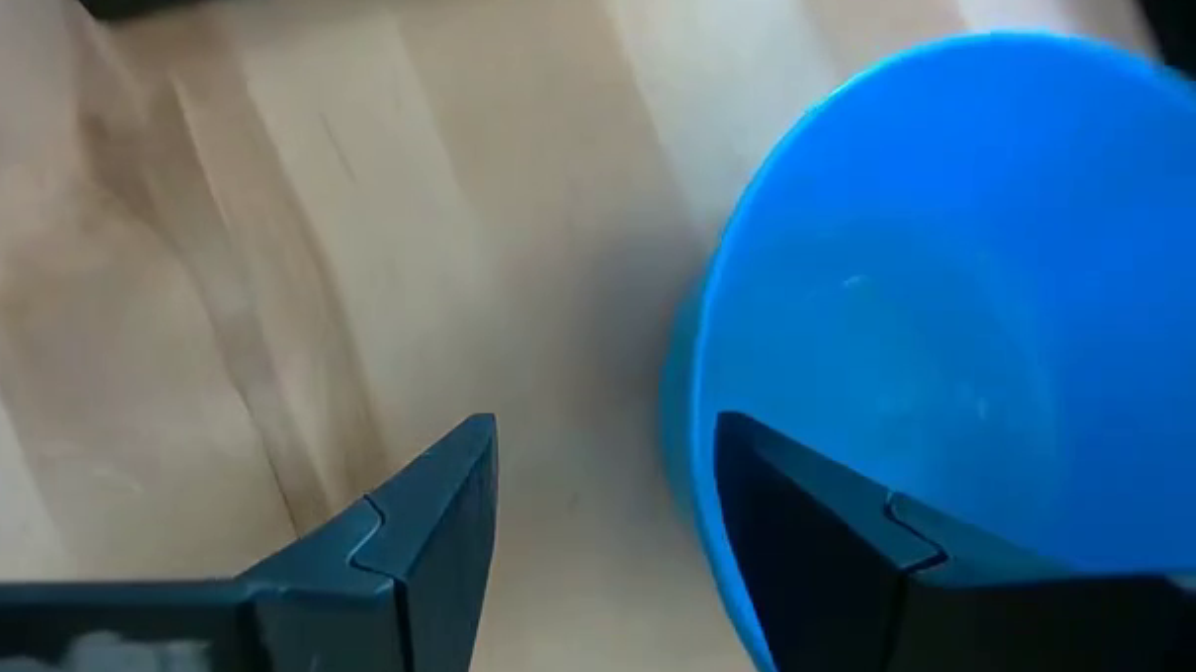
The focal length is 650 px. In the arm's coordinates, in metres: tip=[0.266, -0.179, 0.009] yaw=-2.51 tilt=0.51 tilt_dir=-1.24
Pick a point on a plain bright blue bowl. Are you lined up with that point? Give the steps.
Plain bright blue bowl: at (939, 313)
Spot straight below the gripper: (596, 444)
Gap right in the image: about 0.078 m
Gap up in the image: about 0.029 m
Image right, in the arm's axes = (cos(yaw), sin(yaw)) = (cos(-2.51), sin(-2.51)) = (-0.807, -0.590)
Image up, in the arm's axes = (-sin(yaw), cos(yaw)) = (0.590, -0.807)
Move = gap right * image right + gap up * image up = 0.078 * (-0.807, -0.590) + 0.029 * (0.590, -0.807) = (-0.046, -0.069) m
Target = tip + move = (0.266, -0.179) + (-0.046, -0.069) = (0.220, -0.248) m
Distance to move = sqrt((-0.046)^2 + (-0.069)^2) = 0.083 m
Lined up (within 0.02 m)? 0.083 >= 0.02, so no
